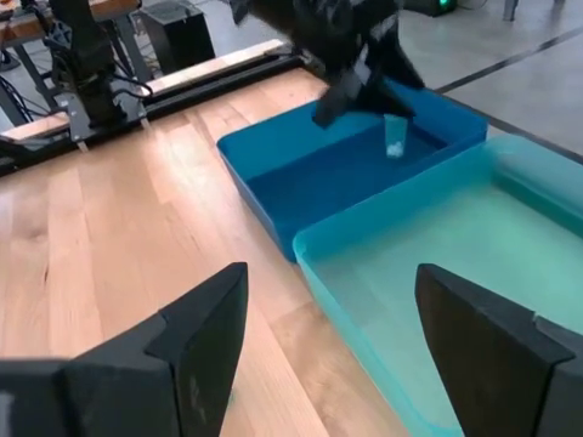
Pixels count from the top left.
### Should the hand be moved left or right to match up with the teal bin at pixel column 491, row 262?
Right.

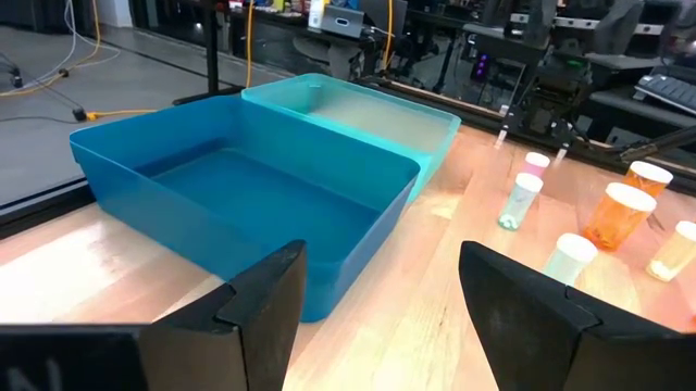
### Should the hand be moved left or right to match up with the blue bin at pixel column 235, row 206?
Left.

